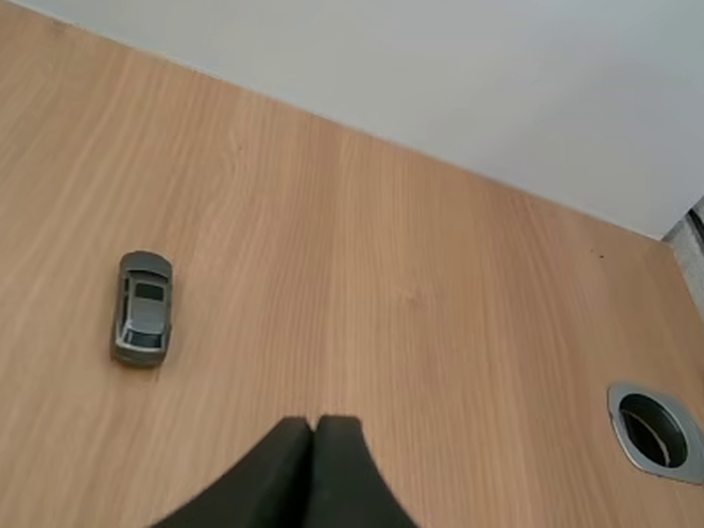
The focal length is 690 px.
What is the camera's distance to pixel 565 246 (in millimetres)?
561

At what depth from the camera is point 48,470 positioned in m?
0.292

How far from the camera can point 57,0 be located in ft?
1.588

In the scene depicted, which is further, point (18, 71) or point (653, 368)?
point (653, 368)

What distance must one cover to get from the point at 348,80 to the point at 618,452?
0.327 m

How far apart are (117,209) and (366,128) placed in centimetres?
22.5

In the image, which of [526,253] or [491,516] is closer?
[491,516]

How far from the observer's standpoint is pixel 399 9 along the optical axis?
48.0 cm

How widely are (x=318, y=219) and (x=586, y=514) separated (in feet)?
0.808

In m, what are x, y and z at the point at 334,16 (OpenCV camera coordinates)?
(-0.012, -0.176, 0.486)

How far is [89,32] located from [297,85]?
151mm

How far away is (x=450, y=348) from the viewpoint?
430mm

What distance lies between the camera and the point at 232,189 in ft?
1.471

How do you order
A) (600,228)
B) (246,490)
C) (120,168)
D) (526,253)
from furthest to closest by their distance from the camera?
(600,228), (526,253), (120,168), (246,490)

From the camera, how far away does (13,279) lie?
344mm

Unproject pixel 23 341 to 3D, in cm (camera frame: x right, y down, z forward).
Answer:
(-15.1, 3.6, 32.5)

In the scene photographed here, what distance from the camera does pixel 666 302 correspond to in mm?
568

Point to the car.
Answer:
(143, 308)
